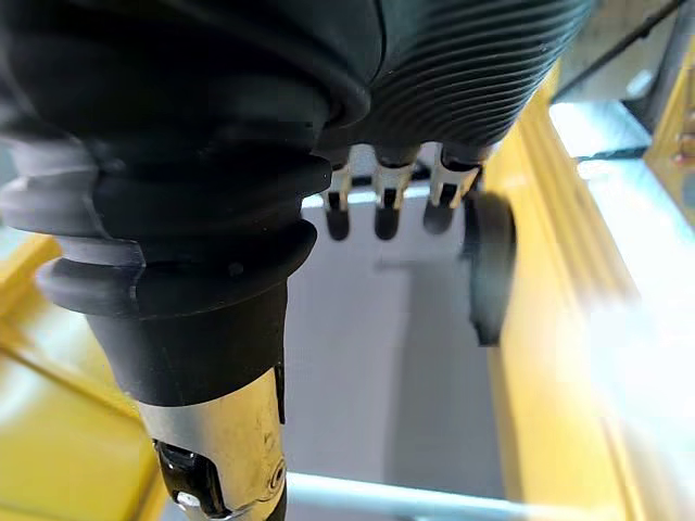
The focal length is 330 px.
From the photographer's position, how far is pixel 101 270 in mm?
65

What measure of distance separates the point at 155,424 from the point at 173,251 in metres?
0.049

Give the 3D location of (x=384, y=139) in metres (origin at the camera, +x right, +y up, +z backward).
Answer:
(0.016, 0.047, -0.114)

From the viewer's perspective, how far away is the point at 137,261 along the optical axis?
6.4 cm

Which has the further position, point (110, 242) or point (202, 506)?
point (202, 506)

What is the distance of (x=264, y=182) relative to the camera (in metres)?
0.065

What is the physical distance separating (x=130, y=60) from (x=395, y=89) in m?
0.064

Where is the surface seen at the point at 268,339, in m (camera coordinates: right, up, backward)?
(-0.018, -0.017, -0.085)

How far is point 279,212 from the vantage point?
73mm

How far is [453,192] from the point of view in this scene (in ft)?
0.522

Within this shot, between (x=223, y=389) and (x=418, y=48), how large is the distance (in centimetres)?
9.3

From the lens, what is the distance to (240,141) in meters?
0.061

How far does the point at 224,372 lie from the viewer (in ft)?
0.259

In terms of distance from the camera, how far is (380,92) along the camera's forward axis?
0.090 meters

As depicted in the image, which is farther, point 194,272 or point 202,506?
point 202,506

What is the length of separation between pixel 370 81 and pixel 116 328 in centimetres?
8.1

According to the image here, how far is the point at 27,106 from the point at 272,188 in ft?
0.130

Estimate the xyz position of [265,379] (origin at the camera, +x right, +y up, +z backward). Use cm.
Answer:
(-1.9, -2.8, -8.6)

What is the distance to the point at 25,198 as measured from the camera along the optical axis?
0.197ft

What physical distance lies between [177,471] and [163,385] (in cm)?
3.0

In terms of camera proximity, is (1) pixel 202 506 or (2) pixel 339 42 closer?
(2) pixel 339 42
